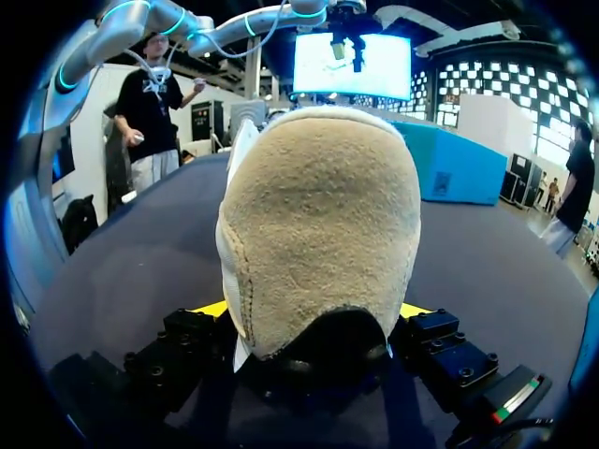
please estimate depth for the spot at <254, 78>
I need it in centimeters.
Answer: 443.2
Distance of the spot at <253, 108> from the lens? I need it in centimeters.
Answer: 254.1
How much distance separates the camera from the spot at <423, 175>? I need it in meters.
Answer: 0.320
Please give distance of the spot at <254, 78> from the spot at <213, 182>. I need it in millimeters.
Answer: 6221
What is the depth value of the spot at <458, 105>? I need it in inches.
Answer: 157.0
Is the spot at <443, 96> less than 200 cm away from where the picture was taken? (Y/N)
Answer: N.
